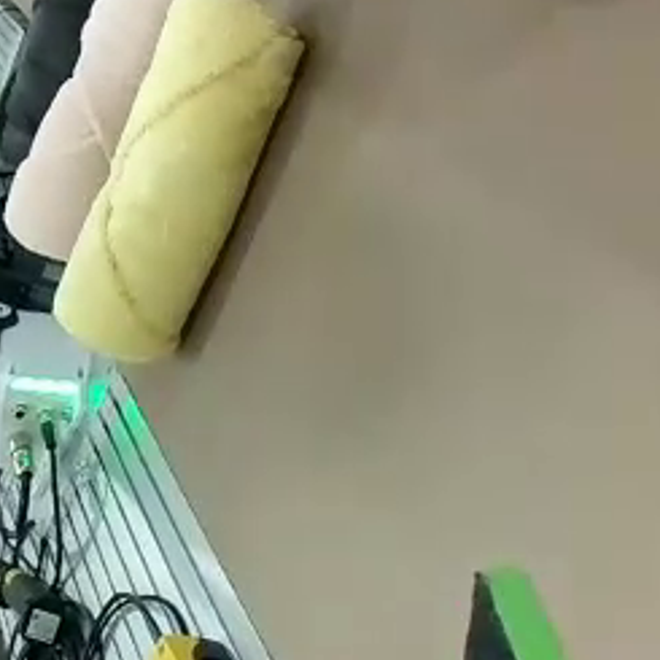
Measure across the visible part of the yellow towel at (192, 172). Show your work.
True size ≈ 7.6 cm
Endpoints: (120, 143), (245, 193)
Apparent size = √((245 − 120)² + (193 − 143)²) = 135 px
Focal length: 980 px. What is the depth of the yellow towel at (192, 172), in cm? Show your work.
Distance from the camera = focal length × true size / apparent size = 980 × 7.6 / 135 = 55.2 cm
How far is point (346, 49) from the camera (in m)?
0.499
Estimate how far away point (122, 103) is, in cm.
65.8
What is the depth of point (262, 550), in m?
0.463
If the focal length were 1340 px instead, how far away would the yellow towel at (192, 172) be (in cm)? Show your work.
Distance from the camera = focal length × true size / apparent size = 1340 × 7.6 / 135 = 75.4 cm
